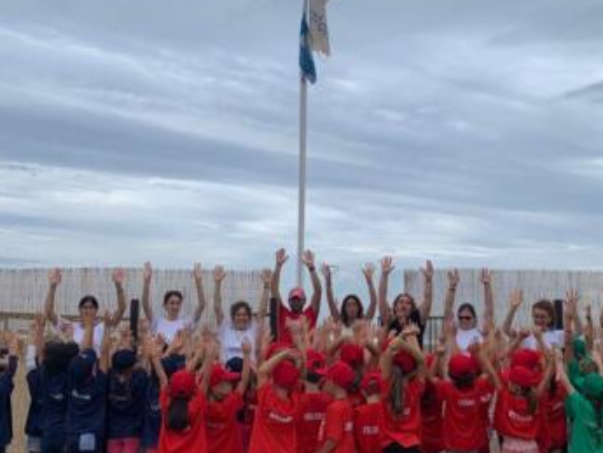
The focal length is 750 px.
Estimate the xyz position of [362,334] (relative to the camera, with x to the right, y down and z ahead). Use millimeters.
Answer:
(566, 997, 6897)

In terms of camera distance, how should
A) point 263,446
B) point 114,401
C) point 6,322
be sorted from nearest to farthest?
1. point 263,446
2. point 114,401
3. point 6,322

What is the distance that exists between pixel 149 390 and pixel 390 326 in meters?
2.62

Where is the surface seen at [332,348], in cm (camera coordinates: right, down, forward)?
(29, 111, 680)

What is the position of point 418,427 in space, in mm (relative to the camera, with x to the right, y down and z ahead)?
(1056, 1809, 6712)

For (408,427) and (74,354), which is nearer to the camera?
(408,427)

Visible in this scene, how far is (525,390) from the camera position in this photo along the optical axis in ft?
22.6

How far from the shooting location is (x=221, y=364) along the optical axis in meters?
7.34

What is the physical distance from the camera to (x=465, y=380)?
277 inches

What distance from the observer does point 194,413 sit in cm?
667

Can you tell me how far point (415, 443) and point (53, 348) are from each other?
139 inches

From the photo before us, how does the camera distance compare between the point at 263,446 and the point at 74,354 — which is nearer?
the point at 263,446

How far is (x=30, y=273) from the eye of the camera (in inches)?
441

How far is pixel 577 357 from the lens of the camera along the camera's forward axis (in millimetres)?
7776

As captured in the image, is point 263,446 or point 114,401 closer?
point 263,446

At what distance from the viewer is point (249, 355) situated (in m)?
6.86

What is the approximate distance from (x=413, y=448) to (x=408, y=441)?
8 cm

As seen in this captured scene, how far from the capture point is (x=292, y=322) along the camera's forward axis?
8.05m

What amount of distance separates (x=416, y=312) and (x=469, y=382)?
1.59 m

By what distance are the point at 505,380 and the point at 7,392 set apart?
15.9ft

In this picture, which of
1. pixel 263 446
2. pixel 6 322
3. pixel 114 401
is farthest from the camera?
pixel 6 322

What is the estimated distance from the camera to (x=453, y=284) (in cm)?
911

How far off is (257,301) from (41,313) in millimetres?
2860
